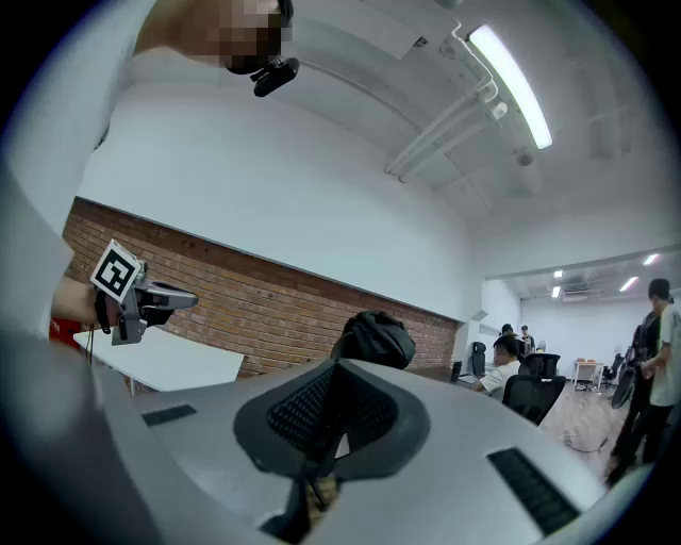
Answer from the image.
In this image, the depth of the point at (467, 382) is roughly 1.12 m.
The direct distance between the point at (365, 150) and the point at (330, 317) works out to 1.71 m.
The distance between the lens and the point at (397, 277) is 1.42 m.
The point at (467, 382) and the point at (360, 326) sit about 1.49 m from each other.
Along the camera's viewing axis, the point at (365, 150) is 1.44 m out.
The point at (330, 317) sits 1.24 m from the camera.
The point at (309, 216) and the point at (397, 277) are 0.92 m apart.
